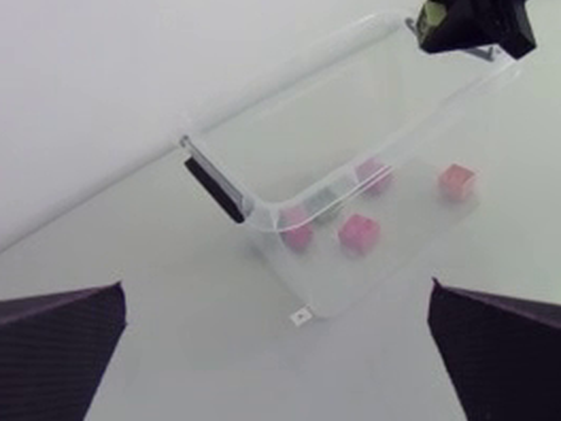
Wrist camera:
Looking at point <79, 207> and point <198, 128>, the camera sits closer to point <198, 128>.
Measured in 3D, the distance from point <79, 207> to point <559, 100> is 71.8 centimetres.
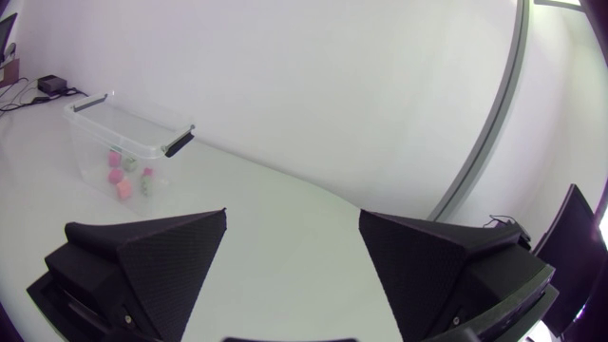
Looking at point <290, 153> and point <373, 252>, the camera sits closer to point <373, 252>.
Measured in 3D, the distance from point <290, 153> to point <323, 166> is 12.6 centimetres.
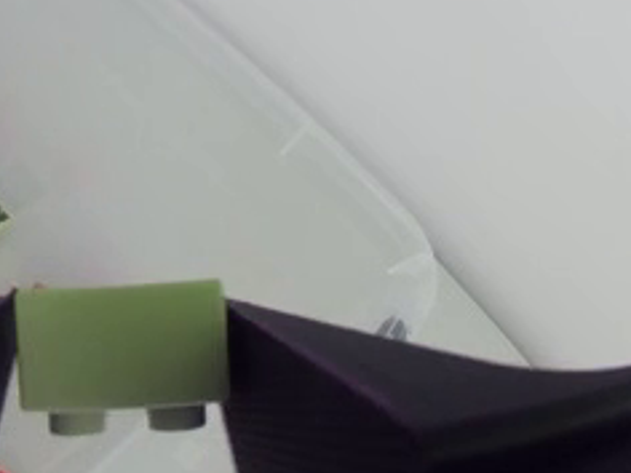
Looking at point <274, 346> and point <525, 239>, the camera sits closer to point <274, 346>.
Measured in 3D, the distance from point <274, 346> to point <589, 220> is 41.4 centimetres.
